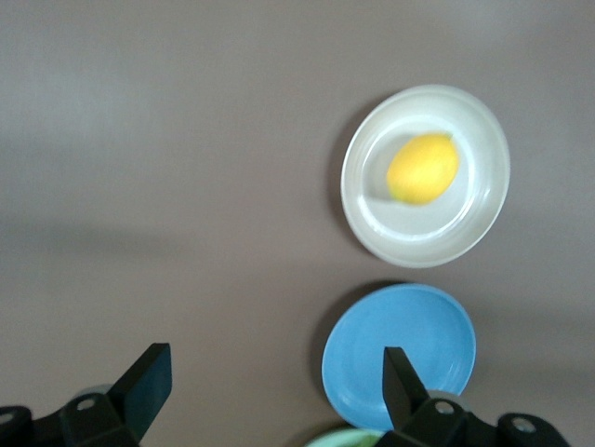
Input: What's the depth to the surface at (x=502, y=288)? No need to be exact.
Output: 0.46 metres
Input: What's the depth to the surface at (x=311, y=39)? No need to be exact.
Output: 0.38 metres
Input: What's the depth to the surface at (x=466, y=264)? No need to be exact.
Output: 0.45 metres
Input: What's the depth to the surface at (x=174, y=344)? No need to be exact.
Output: 0.42 metres
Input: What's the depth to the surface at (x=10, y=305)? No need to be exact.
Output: 0.39 metres
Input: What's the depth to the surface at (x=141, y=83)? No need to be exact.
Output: 0.36 metres
